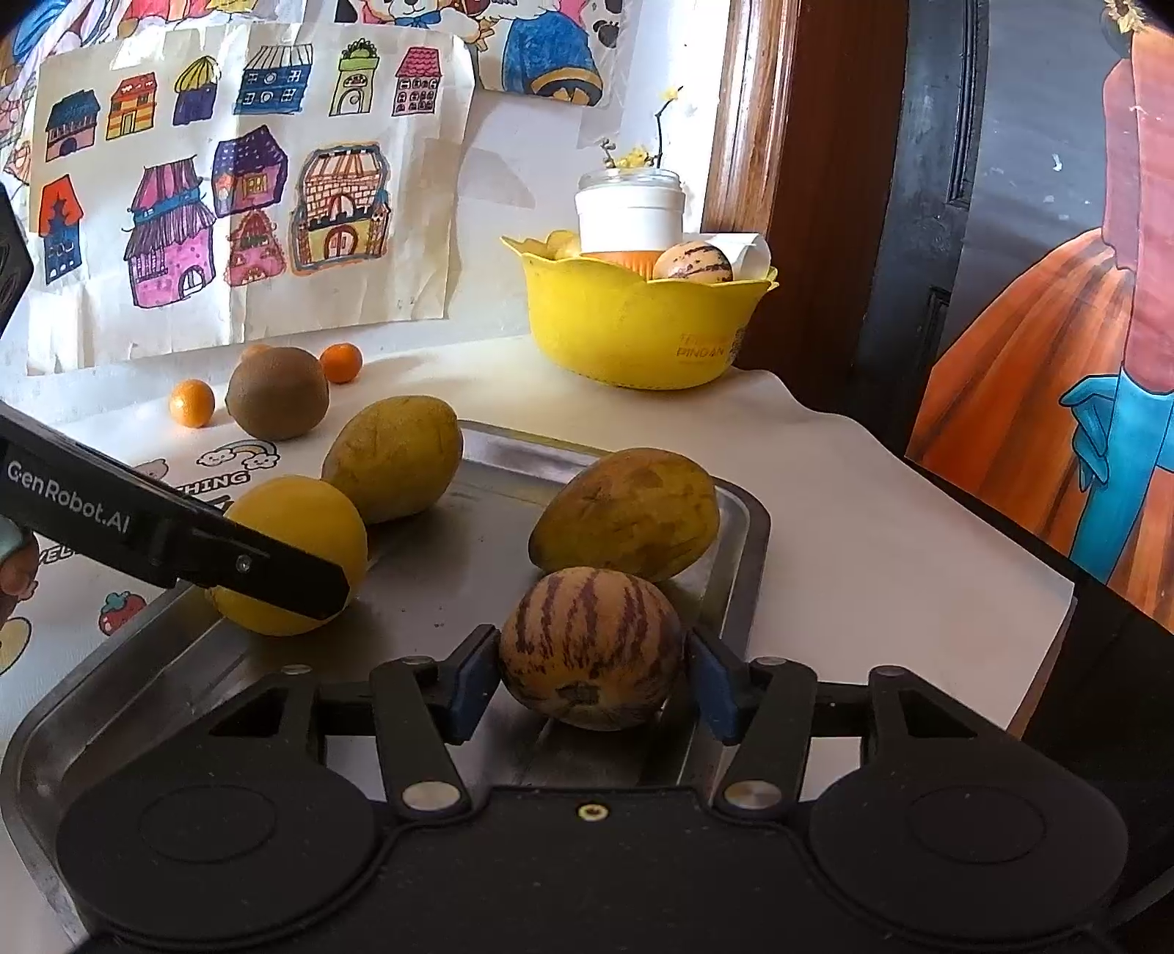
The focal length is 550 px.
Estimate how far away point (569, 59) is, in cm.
37.6
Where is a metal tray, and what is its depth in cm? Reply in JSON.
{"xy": [454, 568], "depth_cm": 22.5}
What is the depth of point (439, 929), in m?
0.037
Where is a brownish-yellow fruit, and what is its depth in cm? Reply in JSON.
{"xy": [588, 650], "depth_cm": 12.0}
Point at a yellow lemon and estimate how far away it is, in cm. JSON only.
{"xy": [307, 514], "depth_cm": 16.5}
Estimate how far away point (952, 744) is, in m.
0.059
